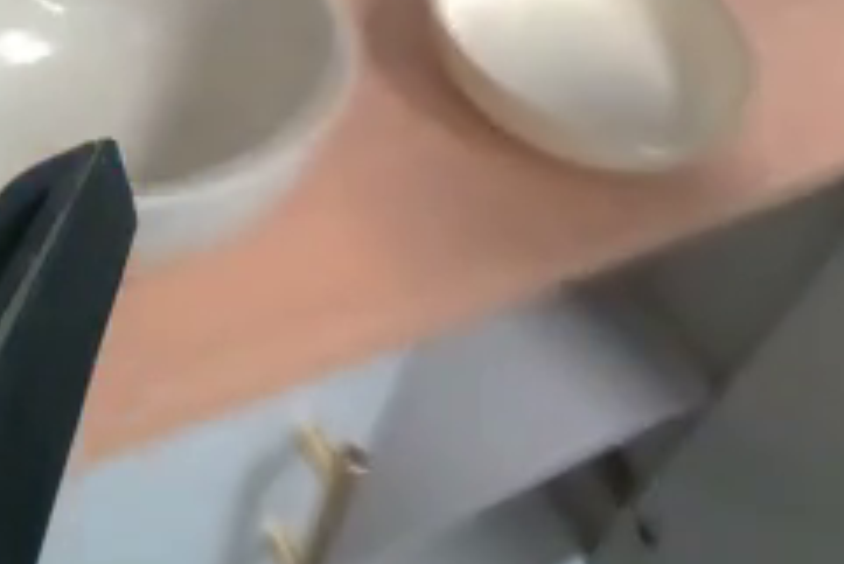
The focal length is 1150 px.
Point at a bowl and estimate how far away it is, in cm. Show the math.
Position in the image: (590, 33)
Opposite edges: (433, 5), (748, 89)
Size in the image = sqrt((748 - 433)**2 + (89 - 5)**2) = 326 px
Real size ~ 13.6 cm
Distance from the camera = focal length * real size / size in the image = 1150 * 13.6 / 326 = 48.0 cm
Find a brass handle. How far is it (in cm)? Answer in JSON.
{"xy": [341, 460], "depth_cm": 44.9}
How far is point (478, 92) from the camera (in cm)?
42.7
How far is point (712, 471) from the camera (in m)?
0.91
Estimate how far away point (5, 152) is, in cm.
36.2
